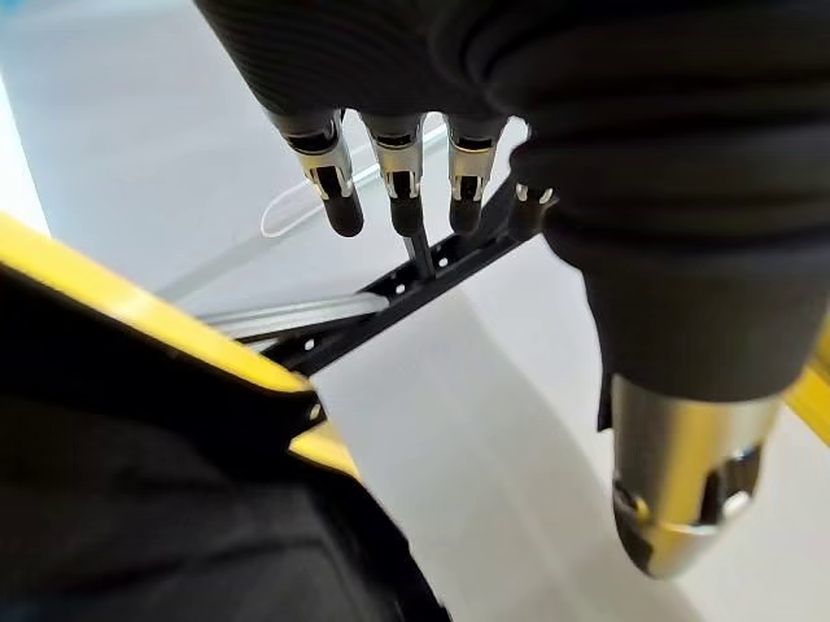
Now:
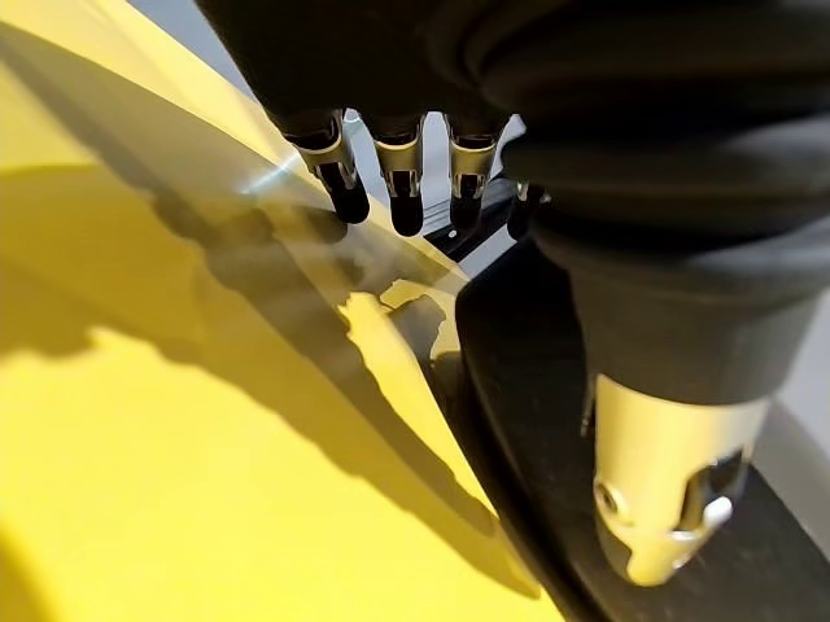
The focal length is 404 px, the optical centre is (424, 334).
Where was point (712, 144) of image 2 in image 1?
on the gripper
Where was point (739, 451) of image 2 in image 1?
on the gripper
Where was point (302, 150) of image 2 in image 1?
on the gripper
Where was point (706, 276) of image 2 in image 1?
on the gripper
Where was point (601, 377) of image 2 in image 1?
on the gripper
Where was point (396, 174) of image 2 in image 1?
on the gripper
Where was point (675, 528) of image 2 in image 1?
on the gripper
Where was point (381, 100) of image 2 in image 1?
on the gripper
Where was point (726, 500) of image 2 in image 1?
on the gripper
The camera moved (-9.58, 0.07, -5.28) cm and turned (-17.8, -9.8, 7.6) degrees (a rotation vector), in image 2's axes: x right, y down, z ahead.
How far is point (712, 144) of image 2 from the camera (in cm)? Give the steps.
Same point in image 1: it moves with the camera, so can't triangulate
Estimated depth ≈ 4.4 cm
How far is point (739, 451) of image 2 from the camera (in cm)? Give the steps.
Same point in image 1: it moves with the camera, so can't triangulate
Estimated depth ≈ 6.8 cm
